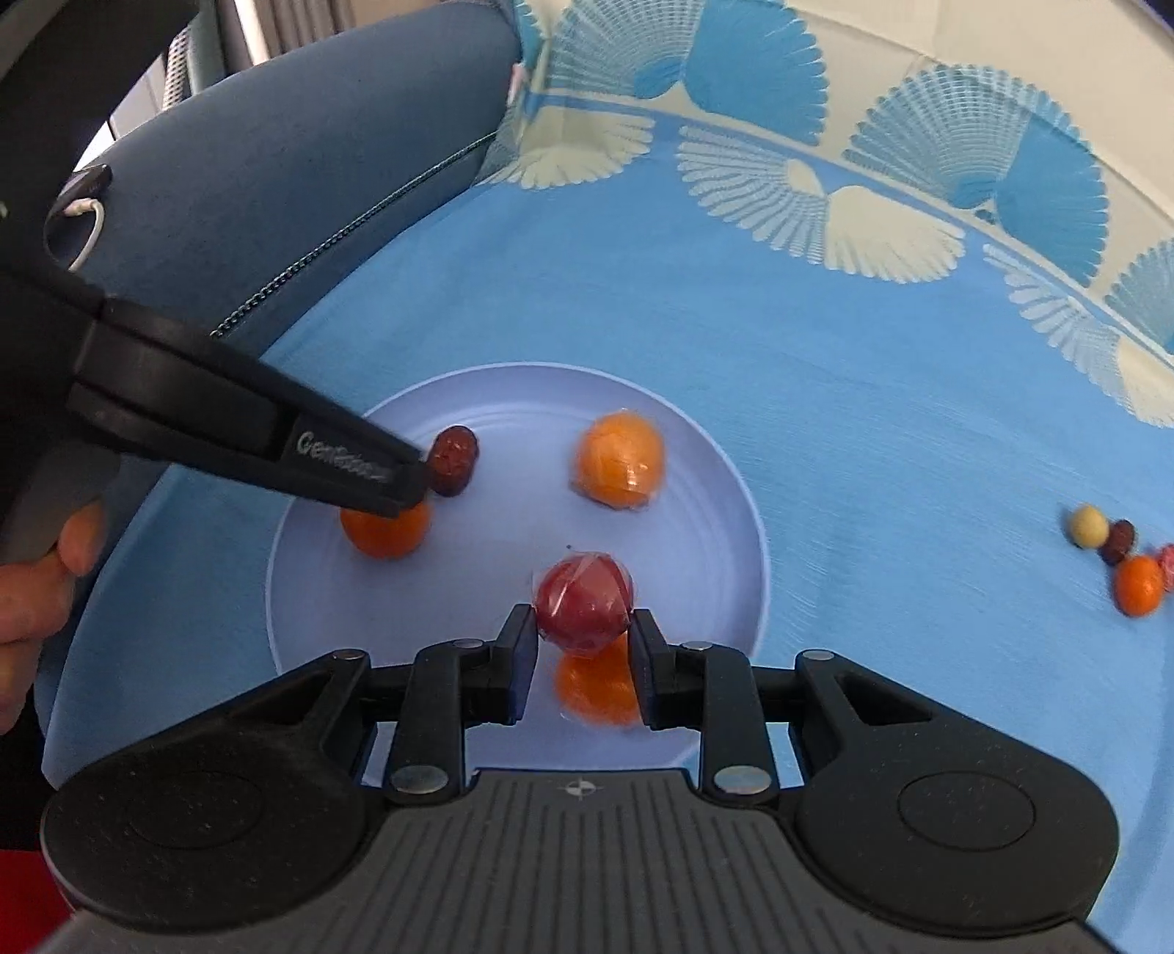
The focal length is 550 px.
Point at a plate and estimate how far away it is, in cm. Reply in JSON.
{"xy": [695, 548], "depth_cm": 22.2}
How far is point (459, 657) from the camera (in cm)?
9.4
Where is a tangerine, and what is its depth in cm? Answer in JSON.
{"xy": [381, 538], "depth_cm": 21.0}
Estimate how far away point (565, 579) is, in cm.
14.0
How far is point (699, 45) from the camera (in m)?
0.364
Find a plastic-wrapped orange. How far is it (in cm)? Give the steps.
Location: (621, 448)
Edges: (619, 412), (619, 508)
Apparent span = 508 - 412 = 96 px
Actual span: about 4.1 cm
Distance from the camera = focal length * actual span / apparent span = 550 * 4.1 / 96 = 23.5 cm
